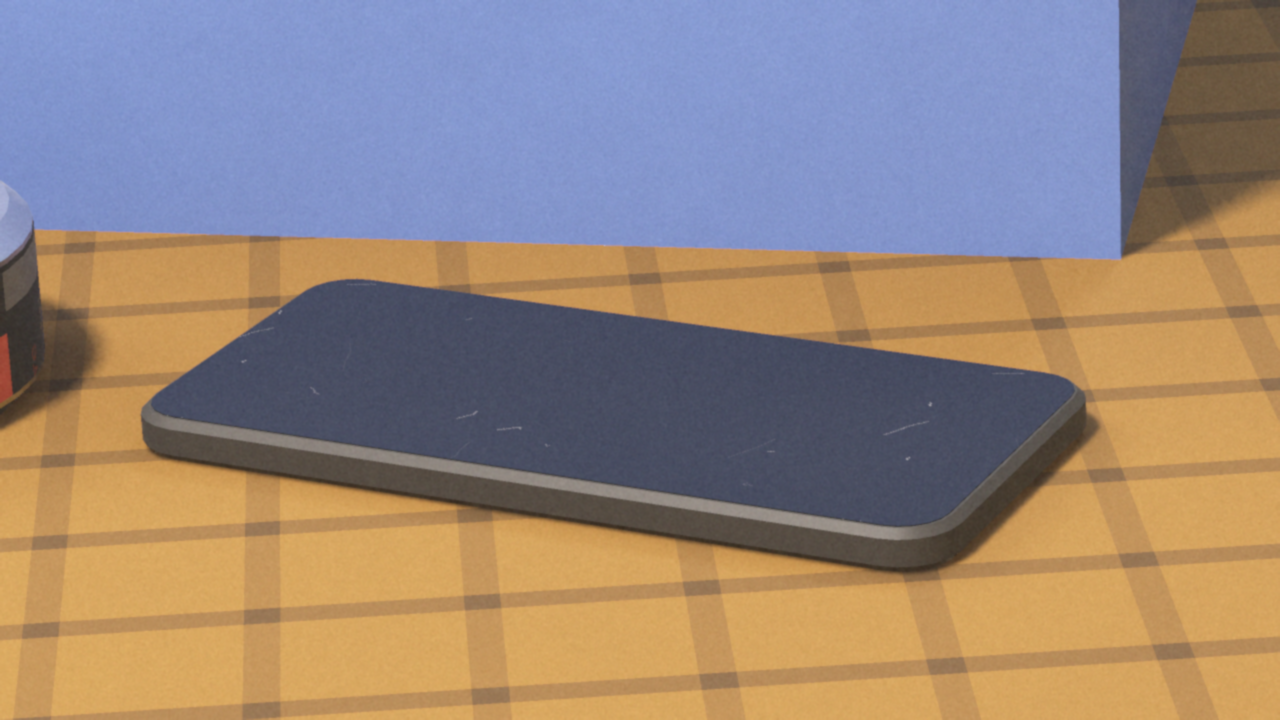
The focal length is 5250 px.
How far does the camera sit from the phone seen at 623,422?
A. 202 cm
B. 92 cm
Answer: B
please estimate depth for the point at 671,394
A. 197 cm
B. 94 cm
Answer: B
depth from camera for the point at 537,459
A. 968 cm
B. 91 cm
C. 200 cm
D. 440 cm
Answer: B
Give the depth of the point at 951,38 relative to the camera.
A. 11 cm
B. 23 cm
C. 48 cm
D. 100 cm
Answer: D
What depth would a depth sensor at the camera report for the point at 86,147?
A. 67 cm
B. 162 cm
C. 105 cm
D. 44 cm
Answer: C
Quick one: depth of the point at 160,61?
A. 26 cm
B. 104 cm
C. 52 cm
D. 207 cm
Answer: B
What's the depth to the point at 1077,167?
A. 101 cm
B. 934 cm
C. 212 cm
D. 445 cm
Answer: A
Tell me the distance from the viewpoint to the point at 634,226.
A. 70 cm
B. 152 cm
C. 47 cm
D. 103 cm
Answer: D
